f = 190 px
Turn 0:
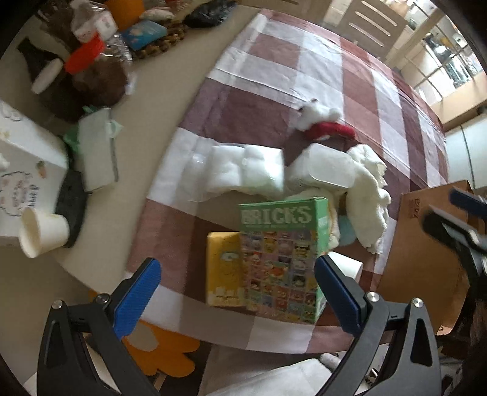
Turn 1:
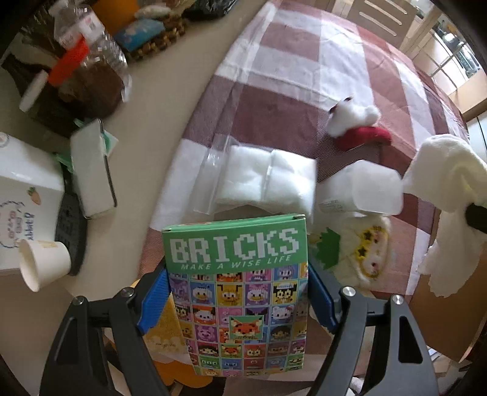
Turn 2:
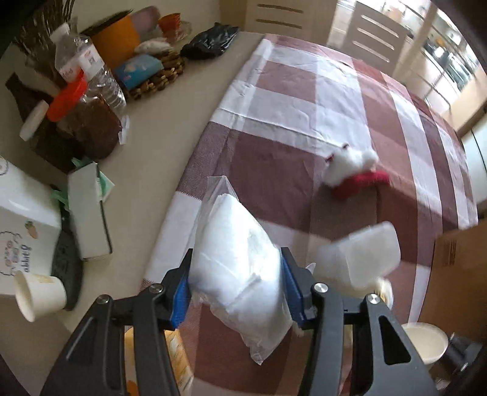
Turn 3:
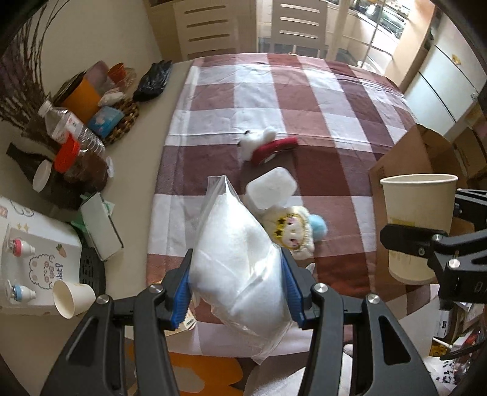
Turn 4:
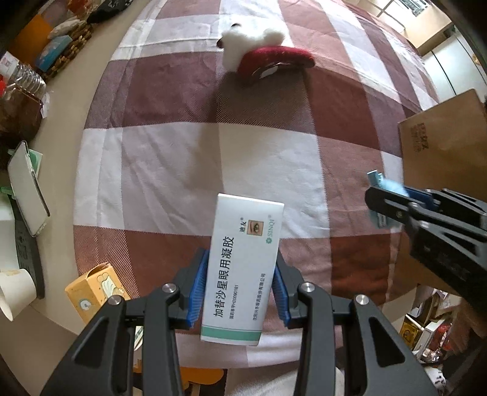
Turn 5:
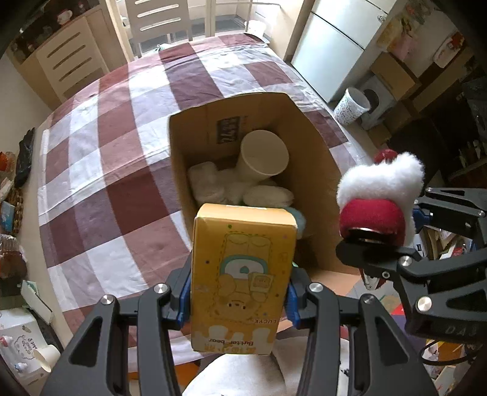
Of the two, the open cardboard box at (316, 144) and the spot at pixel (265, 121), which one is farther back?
spot at pixel (265, 121)

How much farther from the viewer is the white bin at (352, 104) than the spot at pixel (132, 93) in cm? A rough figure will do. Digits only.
73

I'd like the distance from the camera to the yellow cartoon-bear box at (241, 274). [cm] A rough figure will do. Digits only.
8

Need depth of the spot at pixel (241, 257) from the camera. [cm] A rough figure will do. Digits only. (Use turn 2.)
10

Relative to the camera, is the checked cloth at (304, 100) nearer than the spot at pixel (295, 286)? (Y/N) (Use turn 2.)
N

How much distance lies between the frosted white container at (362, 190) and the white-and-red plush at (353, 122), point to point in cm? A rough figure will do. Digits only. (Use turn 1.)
9

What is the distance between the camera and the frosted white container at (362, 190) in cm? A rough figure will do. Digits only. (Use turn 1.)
13

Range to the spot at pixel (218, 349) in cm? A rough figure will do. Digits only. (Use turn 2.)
16

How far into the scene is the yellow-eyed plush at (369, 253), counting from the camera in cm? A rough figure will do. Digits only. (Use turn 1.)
13

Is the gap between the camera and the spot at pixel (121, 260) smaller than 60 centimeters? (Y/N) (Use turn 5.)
Y

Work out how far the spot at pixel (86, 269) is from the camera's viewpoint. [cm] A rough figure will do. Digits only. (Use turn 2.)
19

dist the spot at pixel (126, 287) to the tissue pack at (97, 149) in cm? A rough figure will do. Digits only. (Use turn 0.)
25

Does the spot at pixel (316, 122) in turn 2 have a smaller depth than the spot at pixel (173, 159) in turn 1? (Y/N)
N

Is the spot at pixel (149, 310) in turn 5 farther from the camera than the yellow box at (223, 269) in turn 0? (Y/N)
N

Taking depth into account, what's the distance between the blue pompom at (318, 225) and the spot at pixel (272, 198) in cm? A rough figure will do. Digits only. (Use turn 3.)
9

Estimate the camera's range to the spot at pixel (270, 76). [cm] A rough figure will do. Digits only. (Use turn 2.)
28

